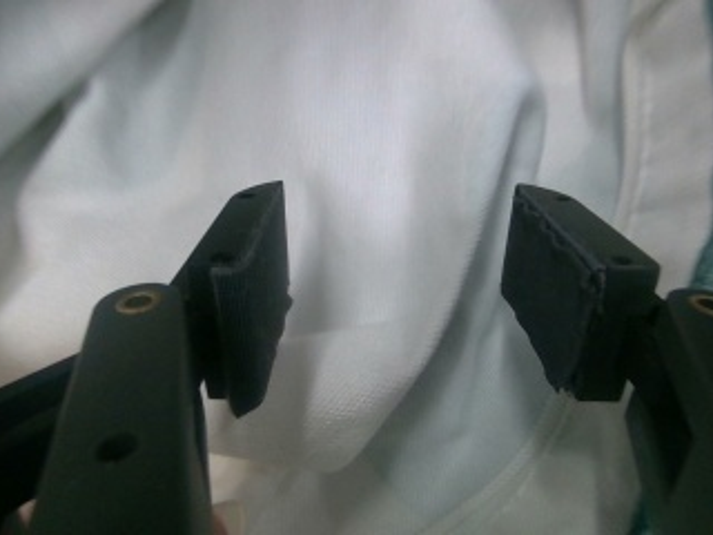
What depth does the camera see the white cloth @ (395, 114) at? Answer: 16.5 cm.
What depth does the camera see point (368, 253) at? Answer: 15.3 cm.
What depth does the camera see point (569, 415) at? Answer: 13.9 cm.
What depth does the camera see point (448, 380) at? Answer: 14.2 cm.
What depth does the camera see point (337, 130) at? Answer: 16.5 cm.
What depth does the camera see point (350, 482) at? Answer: 14.1 cm.
